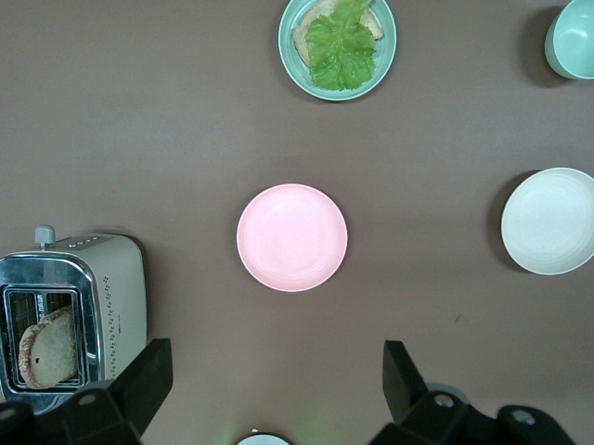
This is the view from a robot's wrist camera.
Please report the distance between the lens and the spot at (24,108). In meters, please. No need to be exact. Approximately 0.63 metres.
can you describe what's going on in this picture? it's a view looking down at a plain greyish-brown surface with some dishes and a toaster spread out on it. there's a slice of bread in the toaster, and a teal dish near the top holds bread with a green leaf on it. a few other dishes sit around in pink, white and teal, and the dark gripper fingers poke in at the bottom.
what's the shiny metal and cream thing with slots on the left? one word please toaster
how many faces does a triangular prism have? five faces
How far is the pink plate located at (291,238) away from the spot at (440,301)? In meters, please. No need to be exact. Approximately 0.31 metres.
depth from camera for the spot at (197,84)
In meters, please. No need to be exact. Approximately 0.63 metres.
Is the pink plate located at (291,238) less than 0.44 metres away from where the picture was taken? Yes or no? No.
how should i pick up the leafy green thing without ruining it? pinch it gently, don't squeeze
